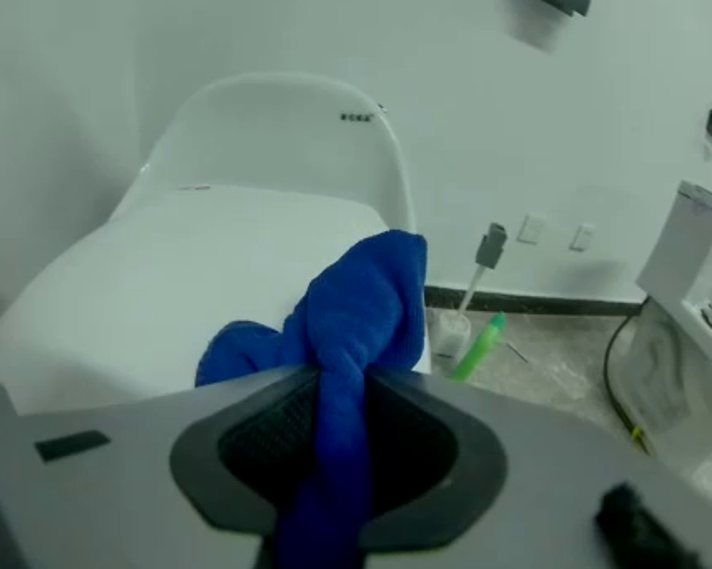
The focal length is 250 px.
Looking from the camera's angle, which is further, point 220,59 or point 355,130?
point 220,59

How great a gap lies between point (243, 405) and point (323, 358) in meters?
0.04

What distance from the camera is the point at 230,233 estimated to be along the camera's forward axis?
0.24 m

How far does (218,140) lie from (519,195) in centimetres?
79.0

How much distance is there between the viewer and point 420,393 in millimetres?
81

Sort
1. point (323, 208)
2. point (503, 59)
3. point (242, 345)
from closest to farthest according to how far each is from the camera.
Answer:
point (242, 345) < point (323, 208) < point (503, 59)

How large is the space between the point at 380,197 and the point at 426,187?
1.229ft

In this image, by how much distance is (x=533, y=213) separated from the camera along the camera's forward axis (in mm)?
689

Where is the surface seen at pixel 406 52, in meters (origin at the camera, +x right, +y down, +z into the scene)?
(0.131, -0.544, 0.440)

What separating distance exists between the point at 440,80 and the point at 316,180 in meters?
0.45

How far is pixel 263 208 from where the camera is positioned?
0.28 m

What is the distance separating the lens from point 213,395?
7.1 cm

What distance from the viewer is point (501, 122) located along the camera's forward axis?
531mm

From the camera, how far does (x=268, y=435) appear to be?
0.228 feet

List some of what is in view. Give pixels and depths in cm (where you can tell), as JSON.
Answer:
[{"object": "cloth", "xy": [353, 315], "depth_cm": 11.1}, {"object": "lid", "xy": [172, 258]}, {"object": "marble floor", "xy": [556, 351], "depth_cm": 79.4}]

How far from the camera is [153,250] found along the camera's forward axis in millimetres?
201

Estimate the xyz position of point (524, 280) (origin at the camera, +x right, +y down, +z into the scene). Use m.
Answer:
(0.626, 0.002, 0.848)

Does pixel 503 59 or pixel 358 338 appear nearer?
pixel 358 338
